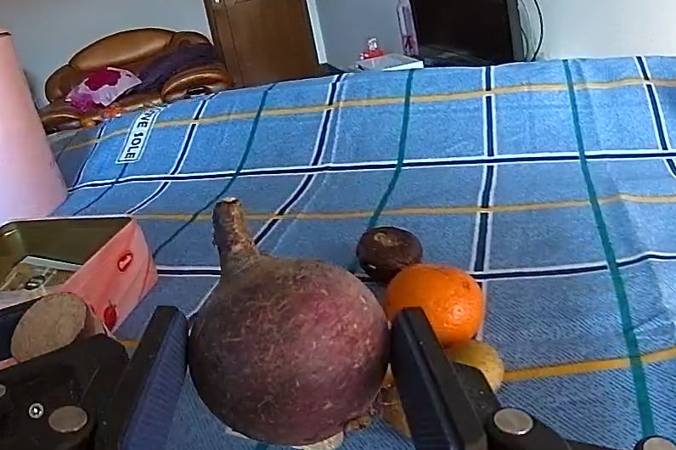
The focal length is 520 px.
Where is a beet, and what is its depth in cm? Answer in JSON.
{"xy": [288, 350], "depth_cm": 10.2}
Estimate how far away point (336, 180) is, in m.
0.443
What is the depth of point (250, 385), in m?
0.102
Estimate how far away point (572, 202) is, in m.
0.319
